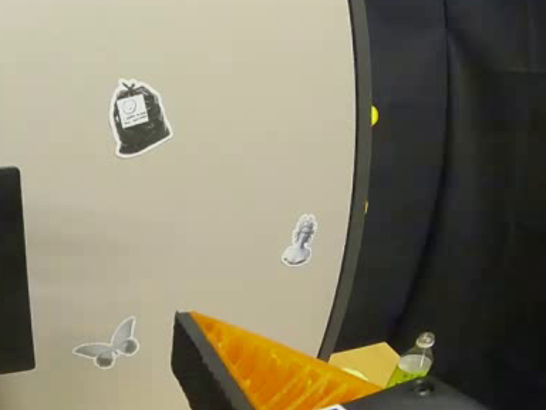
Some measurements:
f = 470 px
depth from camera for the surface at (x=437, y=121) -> 1027 mm
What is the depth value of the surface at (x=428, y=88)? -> 1006 mm
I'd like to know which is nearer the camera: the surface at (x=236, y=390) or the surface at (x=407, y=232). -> the surface at (x=236, y=390)
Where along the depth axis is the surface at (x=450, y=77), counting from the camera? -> 1007 mm
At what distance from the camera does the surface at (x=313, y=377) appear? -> 116 mm
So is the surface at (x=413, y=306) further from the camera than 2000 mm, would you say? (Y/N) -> N
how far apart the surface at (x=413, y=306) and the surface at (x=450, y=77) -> 600 mm
